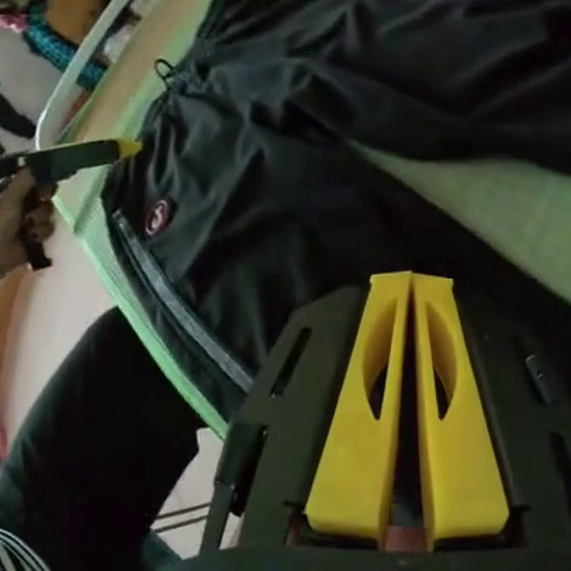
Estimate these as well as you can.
direct distance the surface at (100, 419)–the surface at (175, 263): 20.1 cm.
the surface at (118, 435) depth: 44.2 cm.
more distant of the surface at (72, 487) / the surface at (466, 87): The surface at (72, 487).
the surface at (175, 263) depth estimate: 42.9 cm.
estimated 3D distance, the surface at (118, 435) to the surface at (179, 298): 18.5 cm.
range to the surface at (338, 134): 32.5 cm.
